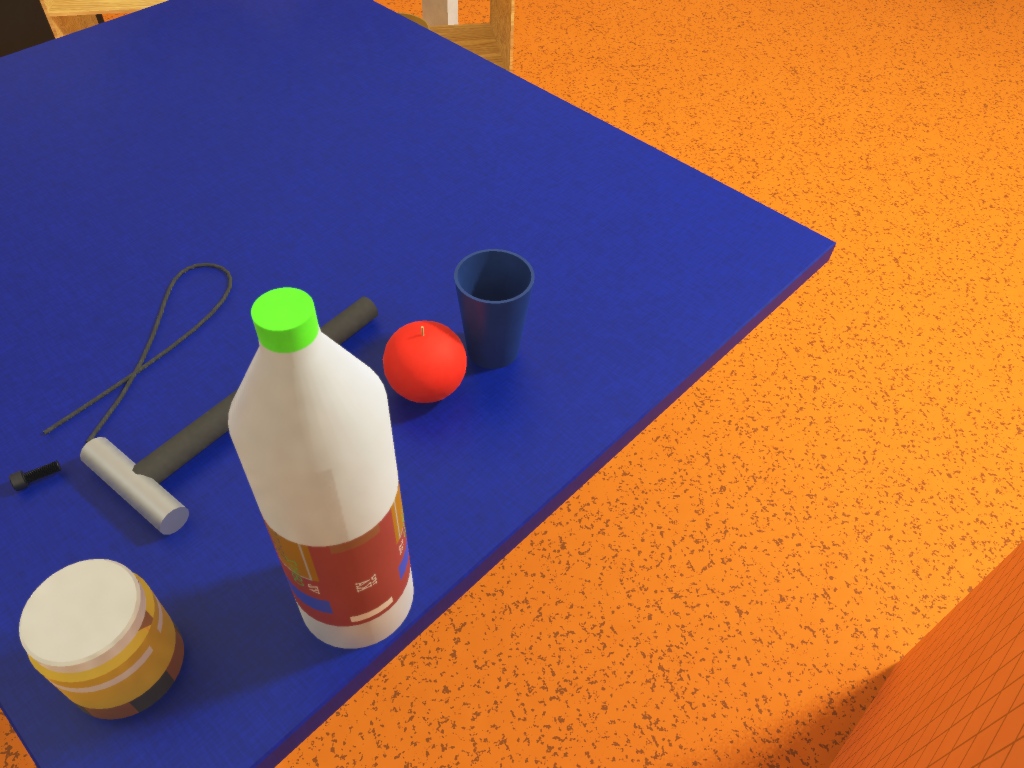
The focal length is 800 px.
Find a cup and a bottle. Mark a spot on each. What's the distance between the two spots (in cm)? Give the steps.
Cup: pixel (493, 319), depth ≈ 72.2 cm
Bottle: pixel (324, 474), depth ≈ 42.9 cm
Difference across the image ≈ 13.5 cm
Depth difference = 72.2 - 42.9 = 29.3 cm
Straight-line distance = √(difference across the image² + depth difference²) = √(13.5² + 29.3²) = 32.3 cm
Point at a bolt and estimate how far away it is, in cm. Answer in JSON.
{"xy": [38, 473], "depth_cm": 68.1}
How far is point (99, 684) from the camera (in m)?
0.514
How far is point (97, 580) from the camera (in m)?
0.527
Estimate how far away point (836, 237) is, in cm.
195.7
